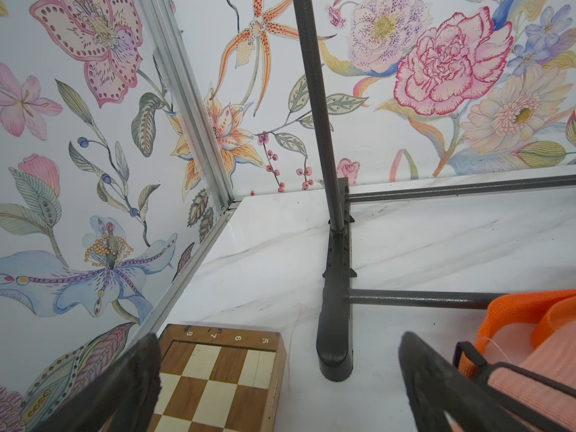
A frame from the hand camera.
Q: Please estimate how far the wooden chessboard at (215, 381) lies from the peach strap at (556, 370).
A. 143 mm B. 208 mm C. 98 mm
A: B. 208 mm
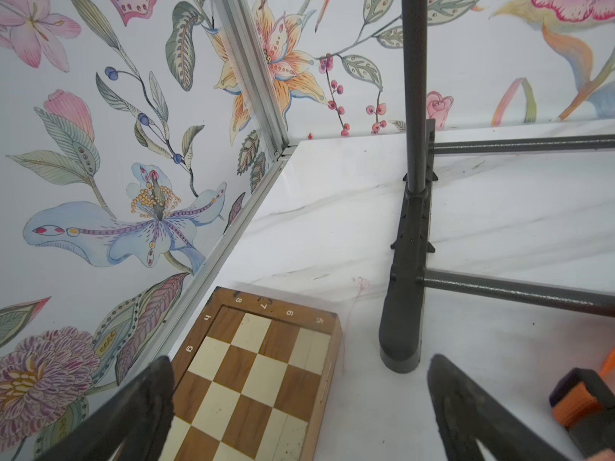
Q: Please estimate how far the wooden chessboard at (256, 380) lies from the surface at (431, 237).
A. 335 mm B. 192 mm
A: B. 192 mm
